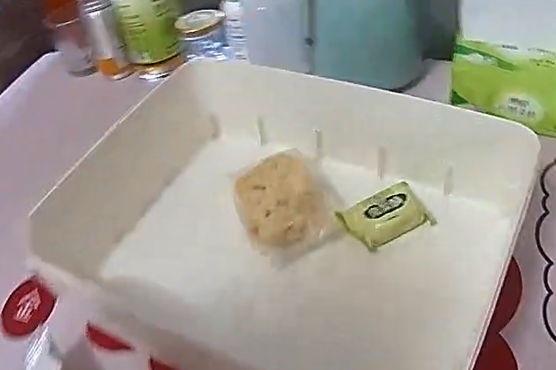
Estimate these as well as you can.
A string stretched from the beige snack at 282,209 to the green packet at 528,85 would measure 251 mm.
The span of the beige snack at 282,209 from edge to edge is 66 mm.
